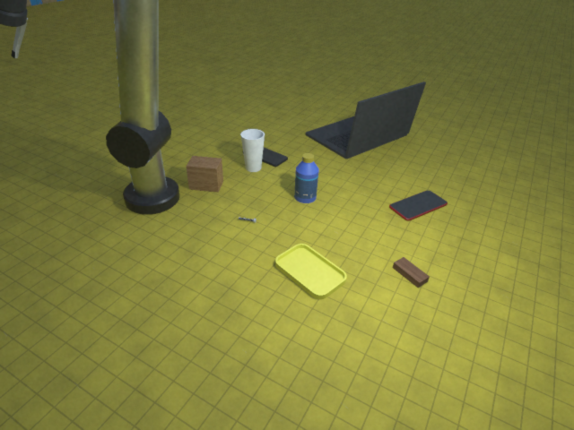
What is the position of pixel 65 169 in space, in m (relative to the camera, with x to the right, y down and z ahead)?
(-0.656, -0.134, 1.207)

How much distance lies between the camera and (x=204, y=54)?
214.5 centimetres

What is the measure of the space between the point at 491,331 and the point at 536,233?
387 mm

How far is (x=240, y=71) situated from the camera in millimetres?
1951

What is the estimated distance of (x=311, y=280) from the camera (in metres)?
0.881

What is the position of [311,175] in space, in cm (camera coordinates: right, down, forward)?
(6.4, -10.4, 105.8)

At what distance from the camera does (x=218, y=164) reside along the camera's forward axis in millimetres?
1108

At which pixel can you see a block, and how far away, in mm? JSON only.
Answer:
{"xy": [204, 174], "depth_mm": 1107}

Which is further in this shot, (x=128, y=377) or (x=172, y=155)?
(x=172, y=155)

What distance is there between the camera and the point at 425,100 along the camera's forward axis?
1.730 m

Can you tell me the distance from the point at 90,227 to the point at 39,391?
430mm

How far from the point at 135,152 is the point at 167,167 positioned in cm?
29.2

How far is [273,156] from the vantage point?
1294 mm

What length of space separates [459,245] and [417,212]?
14.1cm

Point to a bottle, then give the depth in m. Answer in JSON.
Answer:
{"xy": [306, 179], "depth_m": 1.064}

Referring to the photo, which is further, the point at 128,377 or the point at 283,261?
the point at 283,261

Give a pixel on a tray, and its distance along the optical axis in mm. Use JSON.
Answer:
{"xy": [310, 270], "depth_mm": 904}

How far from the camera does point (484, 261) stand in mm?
953

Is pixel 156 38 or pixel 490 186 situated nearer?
pixel 156 38

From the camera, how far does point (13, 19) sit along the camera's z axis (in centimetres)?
85.1
